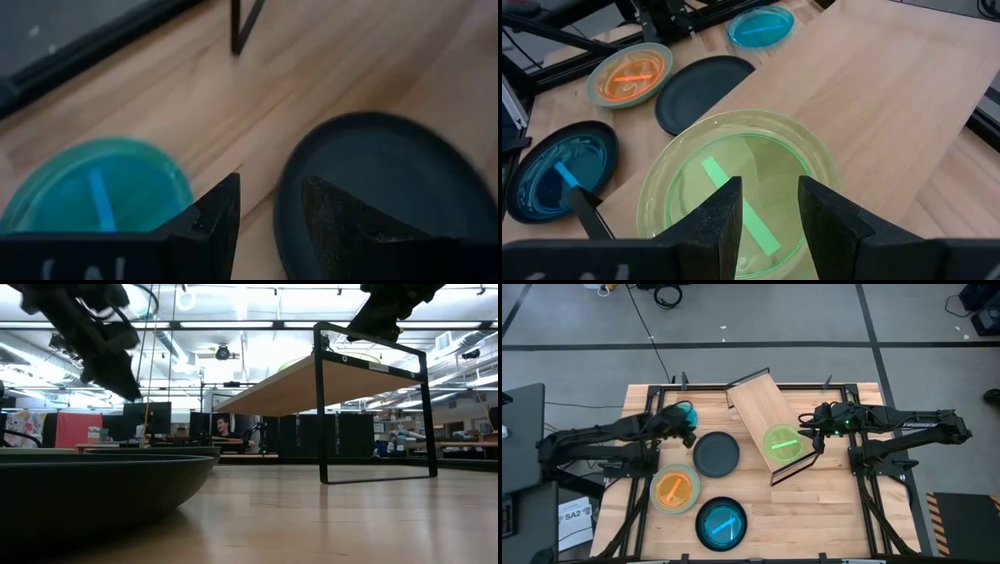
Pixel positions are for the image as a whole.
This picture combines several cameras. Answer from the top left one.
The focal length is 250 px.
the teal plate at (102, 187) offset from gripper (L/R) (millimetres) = left 146
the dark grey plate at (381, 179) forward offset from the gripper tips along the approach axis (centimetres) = 11.6
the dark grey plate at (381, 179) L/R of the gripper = right
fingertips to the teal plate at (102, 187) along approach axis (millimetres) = 103
